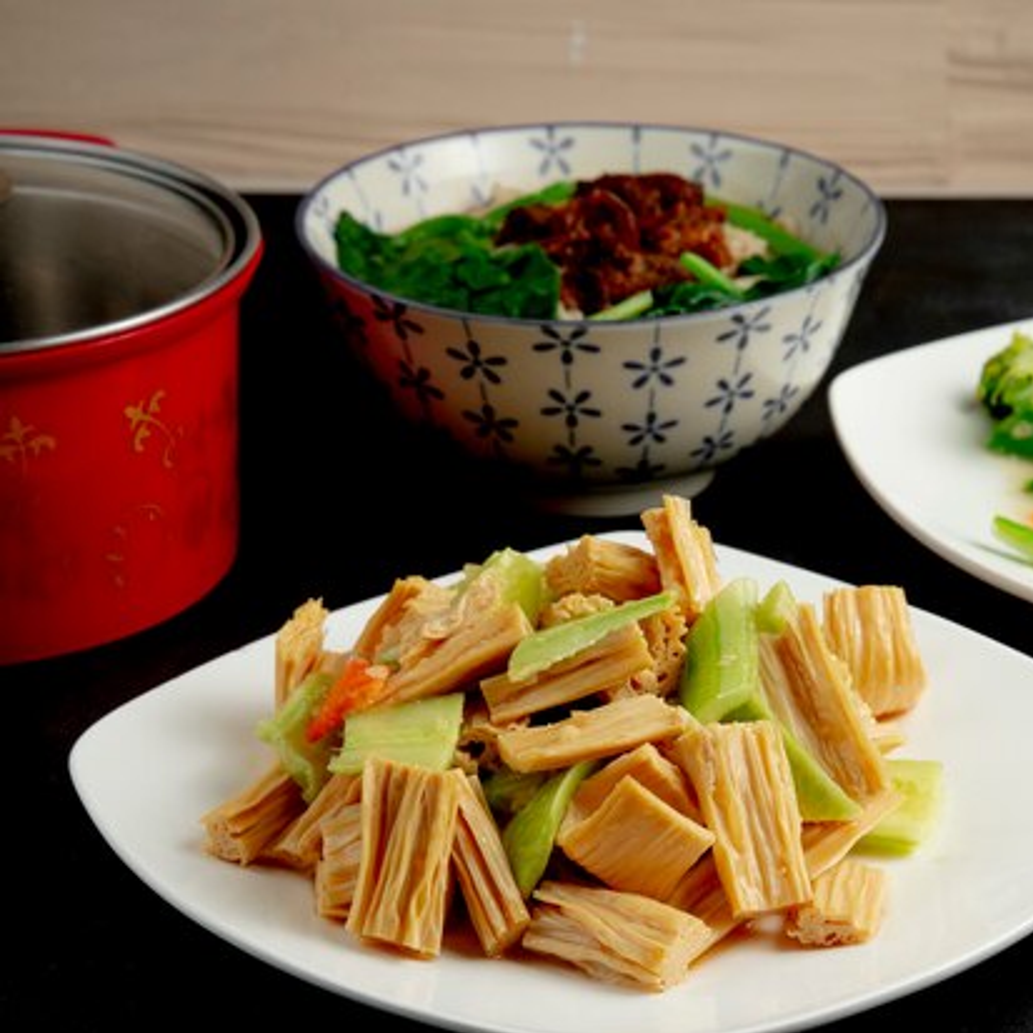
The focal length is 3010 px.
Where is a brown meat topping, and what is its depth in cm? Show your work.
Pixel: (621, 236)
Opposite edges: (498, 241), (724, 223)
Size in the image = √((724 - 498)² + (241 - 223)²) = 227 px
Physical size ≈ 6.5 cm
Depth = focal length · physical size / size in the image = 3010 · 6.5 / 227 = 86.2 cm
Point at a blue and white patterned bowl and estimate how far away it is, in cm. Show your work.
Pixel: (601, 368)
Opposite edges: (331, 298), (841, 328)
Size in the image = √((841 - 331)² + (328 - 298)²) = 511 px
Physical size ≈ 14.1 cm
Depth = focal length · physical size / size in the image = 3010 · 14.1 / 511 = 83.1 cm
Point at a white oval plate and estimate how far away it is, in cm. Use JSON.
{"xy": [739, 981], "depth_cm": 64.0}
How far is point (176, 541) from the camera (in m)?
0.80
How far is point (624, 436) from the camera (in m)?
0.83
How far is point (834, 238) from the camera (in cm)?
89.3
